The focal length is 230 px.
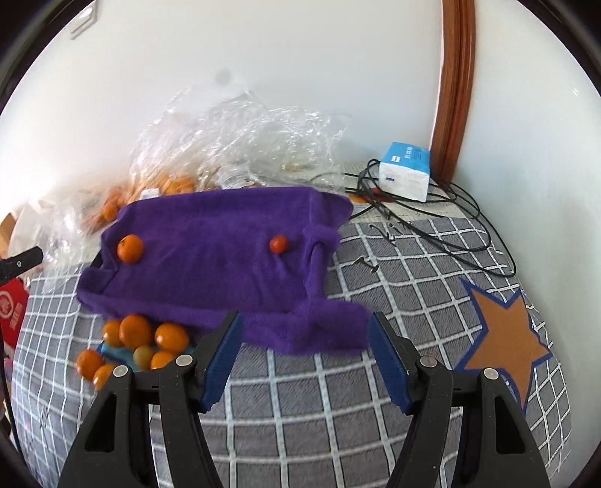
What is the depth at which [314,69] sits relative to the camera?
0.332 metres

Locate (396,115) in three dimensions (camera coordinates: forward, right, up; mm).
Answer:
(411, 199, 305)

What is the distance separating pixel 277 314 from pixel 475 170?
495mm

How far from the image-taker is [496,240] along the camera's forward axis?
1.083ft

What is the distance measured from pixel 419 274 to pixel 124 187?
22.37 inches

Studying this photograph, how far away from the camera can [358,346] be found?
195 millimetres

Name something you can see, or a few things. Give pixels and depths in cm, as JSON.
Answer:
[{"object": "small red tomato", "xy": [279, 244], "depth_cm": 26.7}, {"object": "purple fuzzy cloth", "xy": [218, 255], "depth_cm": 27.8}, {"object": "tissue pack", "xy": [406, 175], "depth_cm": 34.1}]

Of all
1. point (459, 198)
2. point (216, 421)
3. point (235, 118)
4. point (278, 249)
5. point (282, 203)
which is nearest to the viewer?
point (216, 421)

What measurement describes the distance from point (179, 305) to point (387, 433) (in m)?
0.246

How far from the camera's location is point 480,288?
23.1cm

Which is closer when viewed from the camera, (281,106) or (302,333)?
(302,333)

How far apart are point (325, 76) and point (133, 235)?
43.2cm

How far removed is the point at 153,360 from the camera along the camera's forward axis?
166mm

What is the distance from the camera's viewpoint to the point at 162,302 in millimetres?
231

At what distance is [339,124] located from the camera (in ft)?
1.166

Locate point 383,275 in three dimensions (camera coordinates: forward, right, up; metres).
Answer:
(0.244, 0.085, -0.022)

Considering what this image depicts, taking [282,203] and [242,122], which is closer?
[282,203]

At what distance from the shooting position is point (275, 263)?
0.267 meters
